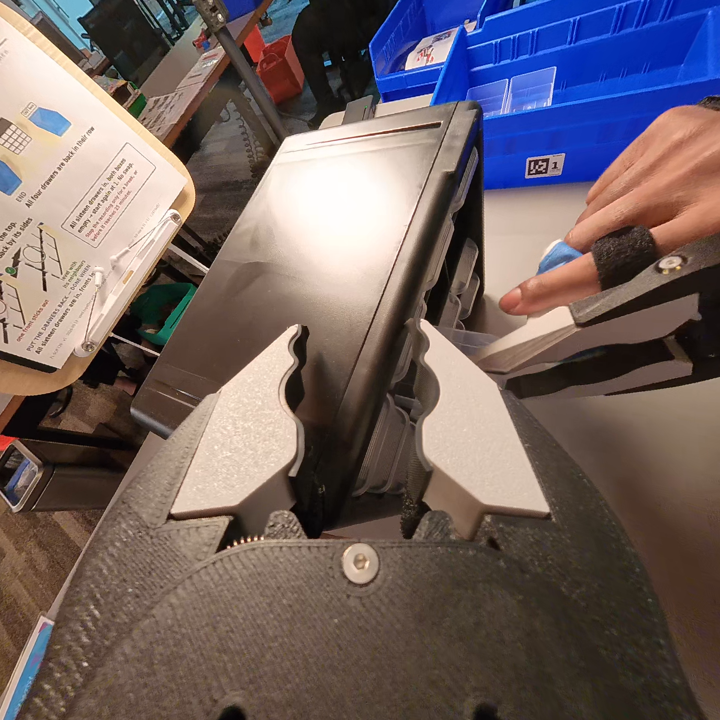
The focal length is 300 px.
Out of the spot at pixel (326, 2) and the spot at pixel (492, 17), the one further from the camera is the spot at pixel (326, 2).
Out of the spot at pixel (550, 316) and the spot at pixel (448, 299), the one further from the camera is the spot at pixel (448, 299).
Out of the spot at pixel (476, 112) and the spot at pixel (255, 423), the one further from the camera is the spot at pixel (476, 112).
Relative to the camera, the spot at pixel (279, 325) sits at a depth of 17 centimeters.
